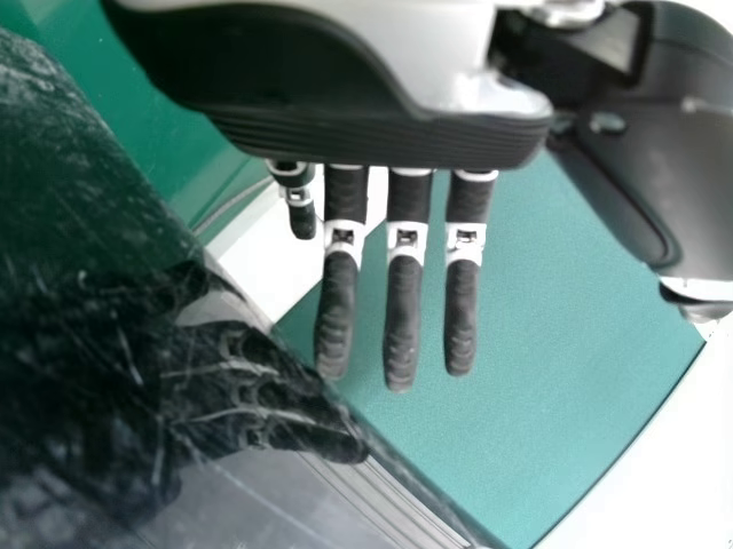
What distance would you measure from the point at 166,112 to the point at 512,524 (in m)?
0.453

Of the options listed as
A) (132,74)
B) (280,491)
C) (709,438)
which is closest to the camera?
(280,491)

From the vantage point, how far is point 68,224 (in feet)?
0.213

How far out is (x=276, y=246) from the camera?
449 millimetres

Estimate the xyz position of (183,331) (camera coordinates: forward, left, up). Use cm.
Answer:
(7.1, 3.2, -1.2)

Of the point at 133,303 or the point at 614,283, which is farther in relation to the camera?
the point at 614,283

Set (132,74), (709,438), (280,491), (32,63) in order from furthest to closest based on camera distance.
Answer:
(709,438) > (132,74) > (32,63) > (280,491)

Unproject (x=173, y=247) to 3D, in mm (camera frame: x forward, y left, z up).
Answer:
(90, 44, 3)

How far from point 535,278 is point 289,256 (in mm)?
251

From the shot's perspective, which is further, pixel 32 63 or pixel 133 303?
pixel 32 63

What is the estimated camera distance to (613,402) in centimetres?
40.9

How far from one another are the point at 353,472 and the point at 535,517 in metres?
0.412

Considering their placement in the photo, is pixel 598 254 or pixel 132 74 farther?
pixel 598 254

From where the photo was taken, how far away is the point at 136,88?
183 millimetres

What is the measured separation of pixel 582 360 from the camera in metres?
0.415

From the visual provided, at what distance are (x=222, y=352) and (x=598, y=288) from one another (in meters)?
0.438

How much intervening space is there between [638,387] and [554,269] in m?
0.159

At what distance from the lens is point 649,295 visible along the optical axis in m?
0.433

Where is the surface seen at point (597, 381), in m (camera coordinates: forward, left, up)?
(0.412, -0.224, -0.120)

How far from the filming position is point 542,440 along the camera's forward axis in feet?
1.311

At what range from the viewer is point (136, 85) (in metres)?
0.181

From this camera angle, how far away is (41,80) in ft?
0.306

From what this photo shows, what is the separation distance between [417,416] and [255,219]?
246 millimetres
